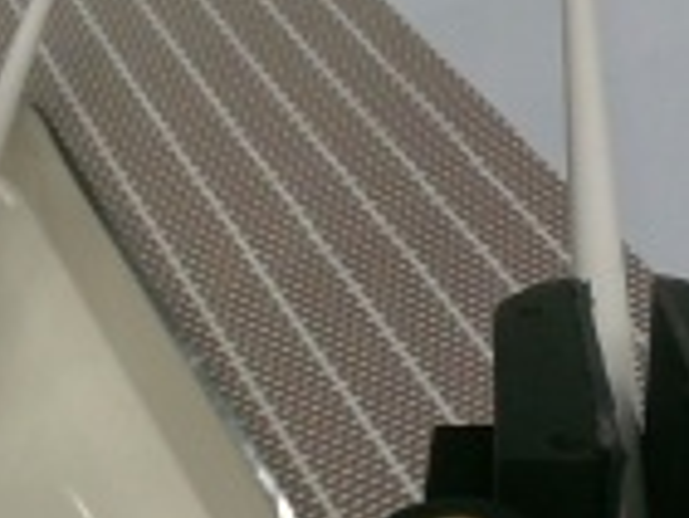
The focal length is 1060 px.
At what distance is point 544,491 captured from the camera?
0.245ft

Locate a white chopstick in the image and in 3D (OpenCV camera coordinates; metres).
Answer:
[583, 100], at (0.042, -0.027, 0.181)

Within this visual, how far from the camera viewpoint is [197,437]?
167 mm

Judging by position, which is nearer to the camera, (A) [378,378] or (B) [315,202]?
(A) [378,378]

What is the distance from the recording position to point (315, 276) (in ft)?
0.665

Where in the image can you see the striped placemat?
(295,153)

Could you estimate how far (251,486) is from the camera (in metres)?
0.154

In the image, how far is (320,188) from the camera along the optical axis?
218mm

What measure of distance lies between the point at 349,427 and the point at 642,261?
67 millimetres

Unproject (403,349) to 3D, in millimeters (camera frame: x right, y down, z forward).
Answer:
(11, 16, 189)

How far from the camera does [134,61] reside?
250 millimetres

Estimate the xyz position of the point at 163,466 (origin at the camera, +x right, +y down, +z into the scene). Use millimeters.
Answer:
(-28, 33, 174)

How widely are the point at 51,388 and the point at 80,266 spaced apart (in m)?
0.024

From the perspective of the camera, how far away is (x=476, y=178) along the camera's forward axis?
21.8cm

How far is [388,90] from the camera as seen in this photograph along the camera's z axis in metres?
0.239

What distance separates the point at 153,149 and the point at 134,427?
0.232ft

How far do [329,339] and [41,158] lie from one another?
0.064 meters
